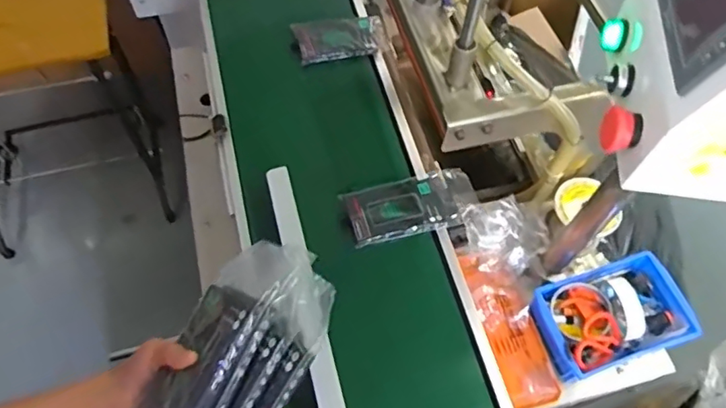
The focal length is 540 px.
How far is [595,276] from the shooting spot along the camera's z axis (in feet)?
2.61

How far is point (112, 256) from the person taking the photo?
4.896 ft

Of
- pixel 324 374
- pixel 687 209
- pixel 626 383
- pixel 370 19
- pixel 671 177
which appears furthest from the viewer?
pixel 687 209

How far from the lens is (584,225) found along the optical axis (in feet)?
2.30

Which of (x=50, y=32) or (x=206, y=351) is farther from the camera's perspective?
(x=50, y=32)

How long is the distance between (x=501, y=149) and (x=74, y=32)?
871 millimetres

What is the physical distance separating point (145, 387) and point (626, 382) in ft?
2.13

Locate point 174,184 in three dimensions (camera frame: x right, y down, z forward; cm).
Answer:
(-52.0, -5.3, 148.6)

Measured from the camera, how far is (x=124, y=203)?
1492 mm

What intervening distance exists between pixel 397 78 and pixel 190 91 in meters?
0.40

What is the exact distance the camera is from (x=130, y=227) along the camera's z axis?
1.50 metres

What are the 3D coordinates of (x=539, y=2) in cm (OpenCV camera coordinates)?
(54.2, -62.0, 166.0)

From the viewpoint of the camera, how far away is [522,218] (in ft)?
2.82

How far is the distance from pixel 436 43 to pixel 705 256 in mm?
1762

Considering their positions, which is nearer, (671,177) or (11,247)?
(671,177)

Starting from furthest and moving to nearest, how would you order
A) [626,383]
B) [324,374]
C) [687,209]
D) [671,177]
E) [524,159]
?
[687,209]
[524,159]
[626,383]
[324,374]
[671,177]

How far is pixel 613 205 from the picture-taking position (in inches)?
25.82

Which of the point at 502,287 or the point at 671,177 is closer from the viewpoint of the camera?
the point at 671,177

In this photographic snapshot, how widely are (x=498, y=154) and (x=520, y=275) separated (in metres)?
0.40

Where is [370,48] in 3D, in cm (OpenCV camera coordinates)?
(1.3, -26.5, 92.2)

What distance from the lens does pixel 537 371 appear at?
76.0 cm

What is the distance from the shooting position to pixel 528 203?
2.868 feet

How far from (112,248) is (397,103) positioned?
0.99m
